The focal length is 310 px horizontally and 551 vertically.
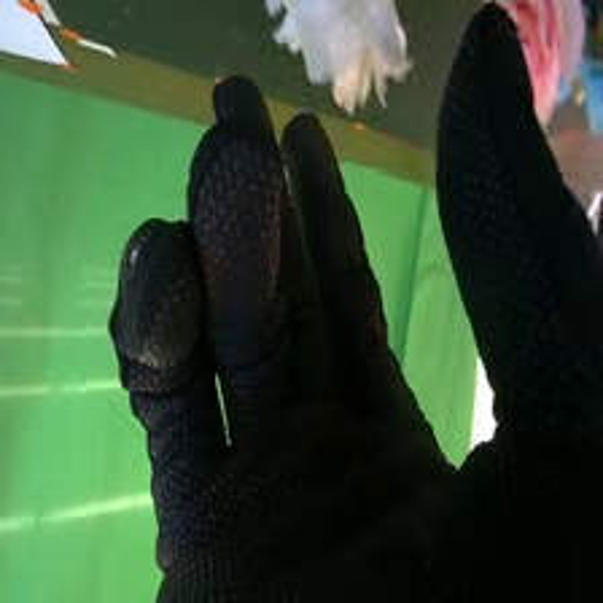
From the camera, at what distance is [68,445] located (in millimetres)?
638

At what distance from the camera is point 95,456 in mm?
658

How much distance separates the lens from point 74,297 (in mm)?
611

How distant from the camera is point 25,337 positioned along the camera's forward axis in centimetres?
59.2

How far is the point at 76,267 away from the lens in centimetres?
60.4

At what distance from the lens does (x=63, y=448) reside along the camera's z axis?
634 millimetres

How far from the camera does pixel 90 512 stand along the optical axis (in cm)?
66.0

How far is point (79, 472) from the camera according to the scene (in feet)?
2.128

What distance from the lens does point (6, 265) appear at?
56.4cm
